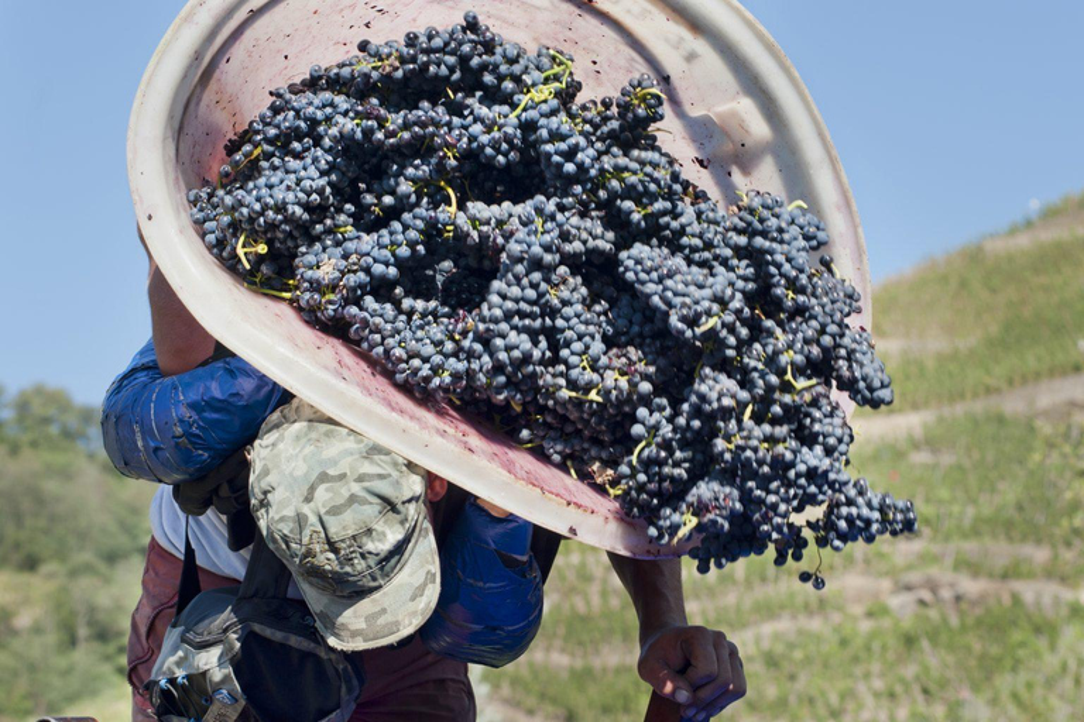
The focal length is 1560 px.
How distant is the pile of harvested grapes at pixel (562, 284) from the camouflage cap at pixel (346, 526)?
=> 29 centimeters
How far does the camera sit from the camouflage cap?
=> Estimated at 139 centimeters.
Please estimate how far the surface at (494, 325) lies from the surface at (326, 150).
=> The distance is about 24 centimeters.
